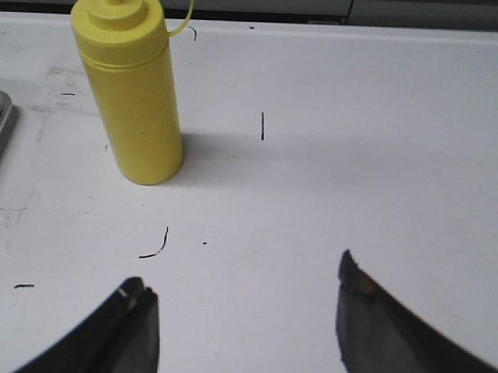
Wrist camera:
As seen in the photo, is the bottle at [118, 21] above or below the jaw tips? above
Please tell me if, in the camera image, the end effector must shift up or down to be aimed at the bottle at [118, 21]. up
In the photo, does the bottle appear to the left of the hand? yep
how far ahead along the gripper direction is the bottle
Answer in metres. 0.201m
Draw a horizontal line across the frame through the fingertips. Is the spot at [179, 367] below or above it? below
